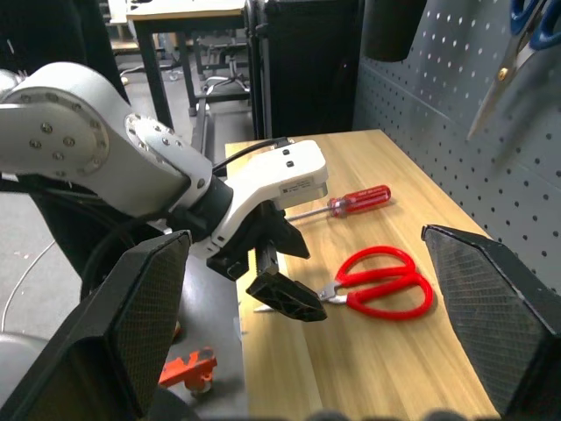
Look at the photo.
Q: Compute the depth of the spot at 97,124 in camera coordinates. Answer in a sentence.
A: The estimated depth of the spot at 97,124 from the camera is 0.182 m.
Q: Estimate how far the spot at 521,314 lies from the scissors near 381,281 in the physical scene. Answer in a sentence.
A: The distance separating the scissors near 381,281 and the spot at 521,314 is roughly 0.280 m.
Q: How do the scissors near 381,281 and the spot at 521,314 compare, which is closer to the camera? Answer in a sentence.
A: Weighing the scissors near 381,281 against the spot at 521,314 for camera distance, the nearer is the spot at 521,314.
